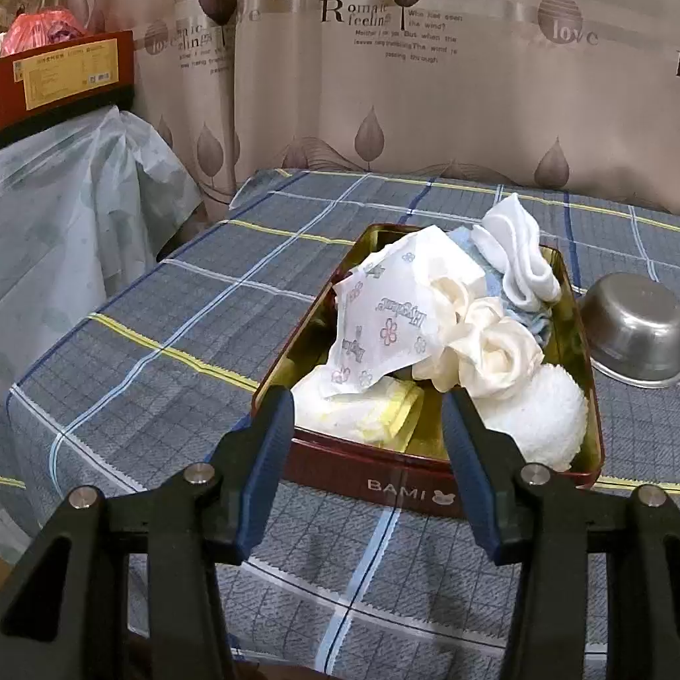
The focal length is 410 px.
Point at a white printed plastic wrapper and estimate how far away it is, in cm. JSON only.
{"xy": [393, 308], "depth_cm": 21.6}
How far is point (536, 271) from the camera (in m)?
0.255
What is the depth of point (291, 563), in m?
0.158
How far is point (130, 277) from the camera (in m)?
0.764
